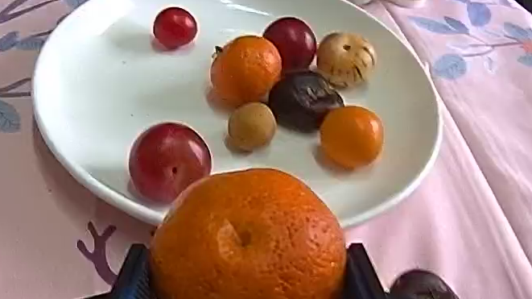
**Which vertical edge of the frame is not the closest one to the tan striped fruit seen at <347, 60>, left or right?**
left

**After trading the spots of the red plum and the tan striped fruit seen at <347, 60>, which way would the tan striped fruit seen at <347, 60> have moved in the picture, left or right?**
left

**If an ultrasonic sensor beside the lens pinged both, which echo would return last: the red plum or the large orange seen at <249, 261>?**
the red plum

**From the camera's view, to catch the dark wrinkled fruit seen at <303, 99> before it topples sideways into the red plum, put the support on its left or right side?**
left

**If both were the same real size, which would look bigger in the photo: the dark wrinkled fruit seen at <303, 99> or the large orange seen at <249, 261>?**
the large orange

